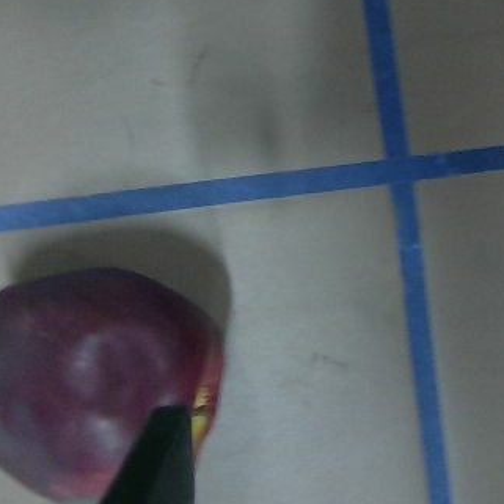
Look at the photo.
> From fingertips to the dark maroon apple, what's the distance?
From the fingertips, the distance to the dark maroon apple comes to 0.118 meters.
